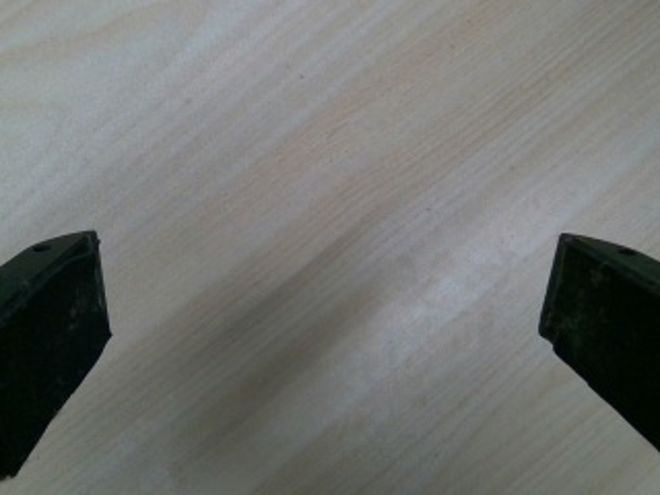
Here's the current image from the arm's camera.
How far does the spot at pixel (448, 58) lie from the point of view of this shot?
Roughly 161 millimeters from the viewpoint.

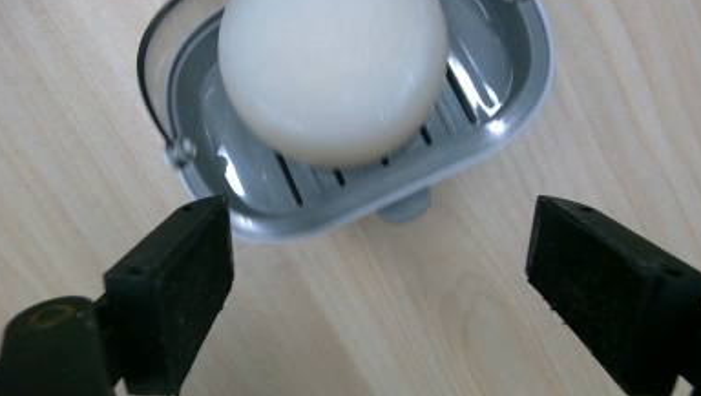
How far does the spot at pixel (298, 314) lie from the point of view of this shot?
Roughly 191 millimeters from the viewpoint.

